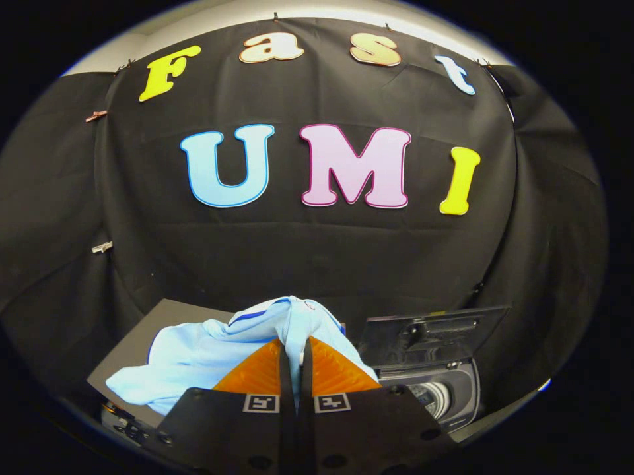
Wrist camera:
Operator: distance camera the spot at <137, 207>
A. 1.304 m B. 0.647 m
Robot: B. 0.647 m
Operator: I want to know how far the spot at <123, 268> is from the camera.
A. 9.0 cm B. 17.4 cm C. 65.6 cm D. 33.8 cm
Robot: C. 65.6 cm
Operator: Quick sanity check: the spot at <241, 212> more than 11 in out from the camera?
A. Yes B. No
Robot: A. Yes
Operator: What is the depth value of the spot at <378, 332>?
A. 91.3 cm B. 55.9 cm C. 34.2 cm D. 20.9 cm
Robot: C. 34.2 cm
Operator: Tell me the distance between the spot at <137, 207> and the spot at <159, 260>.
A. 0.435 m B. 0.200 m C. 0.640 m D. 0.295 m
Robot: D. 0.295 m
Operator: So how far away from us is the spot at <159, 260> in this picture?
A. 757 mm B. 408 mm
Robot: A. 757 mm
